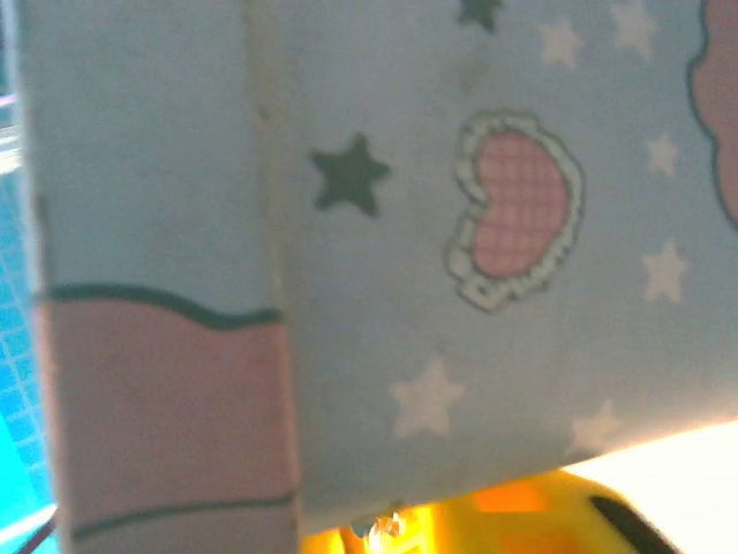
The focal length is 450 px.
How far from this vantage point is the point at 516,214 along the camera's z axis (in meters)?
0.062

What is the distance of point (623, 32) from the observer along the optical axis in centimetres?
6.3

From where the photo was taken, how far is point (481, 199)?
2.40 inches

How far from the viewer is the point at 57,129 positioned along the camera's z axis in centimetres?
4.8

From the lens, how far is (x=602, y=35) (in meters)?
0.063

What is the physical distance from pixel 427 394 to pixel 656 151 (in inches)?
1.92

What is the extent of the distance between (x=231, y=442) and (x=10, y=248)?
78.2 cm

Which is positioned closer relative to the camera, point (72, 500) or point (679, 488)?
point (72, 500)

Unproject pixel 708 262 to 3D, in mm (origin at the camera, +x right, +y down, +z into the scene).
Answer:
(52, -3, 68)

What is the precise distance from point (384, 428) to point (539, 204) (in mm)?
37

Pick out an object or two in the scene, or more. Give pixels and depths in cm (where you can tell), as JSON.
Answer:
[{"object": "small metal glint", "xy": [381, 529]}, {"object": "tin", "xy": [461, 289], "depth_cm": 6.1}]

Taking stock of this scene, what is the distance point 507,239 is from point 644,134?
0.087ft

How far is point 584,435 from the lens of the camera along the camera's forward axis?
6.6 centimetres

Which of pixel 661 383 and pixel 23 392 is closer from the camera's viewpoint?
pixel 661 383

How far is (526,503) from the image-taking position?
0.062 metres

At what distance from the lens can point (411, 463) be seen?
0.200 ft

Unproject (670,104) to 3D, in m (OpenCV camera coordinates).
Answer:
(0.044, -0.026, 0.066)
